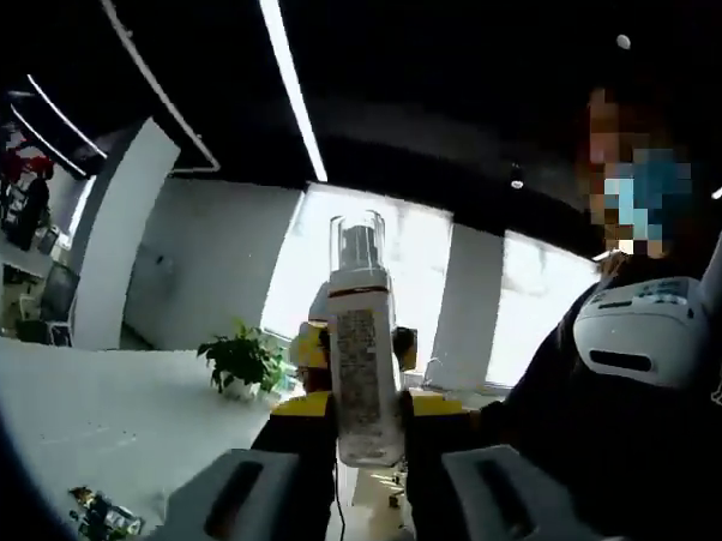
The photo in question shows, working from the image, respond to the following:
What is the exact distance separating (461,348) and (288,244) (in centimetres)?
218.0

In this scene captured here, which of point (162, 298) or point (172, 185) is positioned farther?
point (172, 185)

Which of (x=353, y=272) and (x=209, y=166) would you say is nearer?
(x=353, y=272)

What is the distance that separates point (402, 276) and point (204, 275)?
2321 millimetres

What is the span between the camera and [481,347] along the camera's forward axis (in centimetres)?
234.4

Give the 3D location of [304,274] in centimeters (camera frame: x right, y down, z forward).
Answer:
(-61.5, 3.7, 268.9)

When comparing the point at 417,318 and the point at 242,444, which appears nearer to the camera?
the point at 242,444

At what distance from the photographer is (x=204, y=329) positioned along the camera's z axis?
2.488 metres

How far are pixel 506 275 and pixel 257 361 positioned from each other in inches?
103.30

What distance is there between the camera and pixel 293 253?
9.027 feet

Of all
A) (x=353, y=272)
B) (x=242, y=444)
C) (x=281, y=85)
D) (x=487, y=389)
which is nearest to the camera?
(x=353, y=272)

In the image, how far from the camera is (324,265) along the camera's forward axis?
2.699 metres

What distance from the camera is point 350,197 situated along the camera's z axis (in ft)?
9.434

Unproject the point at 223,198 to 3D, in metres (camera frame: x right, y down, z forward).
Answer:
(-1.813, -0.951, 2.896)

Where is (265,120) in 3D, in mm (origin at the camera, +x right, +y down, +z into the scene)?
(-986, -1532, 2132)

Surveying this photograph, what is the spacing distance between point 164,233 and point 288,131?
2300 mm

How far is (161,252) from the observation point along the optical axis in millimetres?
2719

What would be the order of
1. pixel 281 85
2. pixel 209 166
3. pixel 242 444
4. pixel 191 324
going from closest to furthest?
pixel 242 444 < pixel 281 85 < pixel 191 324 < pixel 209 166

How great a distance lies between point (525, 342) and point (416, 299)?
1.399 m

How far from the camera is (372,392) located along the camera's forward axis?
99 millimetres

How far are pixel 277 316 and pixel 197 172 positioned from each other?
2545 mm

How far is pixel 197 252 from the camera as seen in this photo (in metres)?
2.714

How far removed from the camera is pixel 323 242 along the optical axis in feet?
9.057
